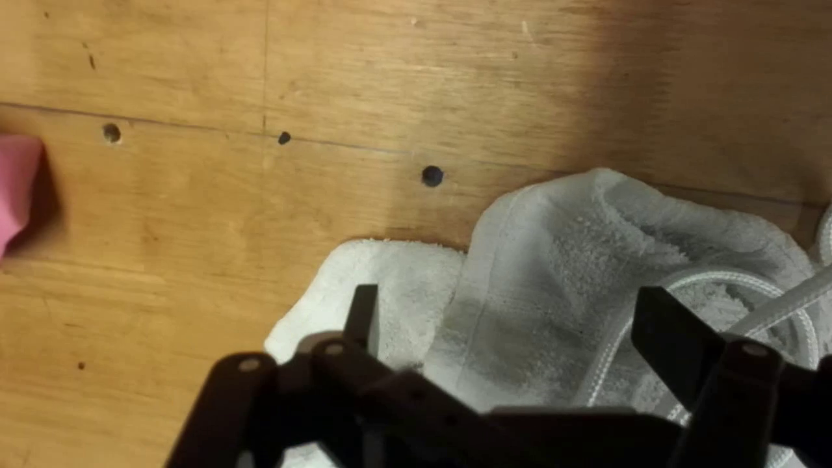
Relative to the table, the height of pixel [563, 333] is 2.9cm.
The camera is 20.7cm above the table.
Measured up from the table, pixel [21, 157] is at 1.6cm.
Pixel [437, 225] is 0.0cm above the table.
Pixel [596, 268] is 2.3cm above the table.
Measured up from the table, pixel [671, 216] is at 1.7cm.
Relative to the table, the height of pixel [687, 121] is 0.0cm.
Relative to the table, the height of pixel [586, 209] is 2.0cm.
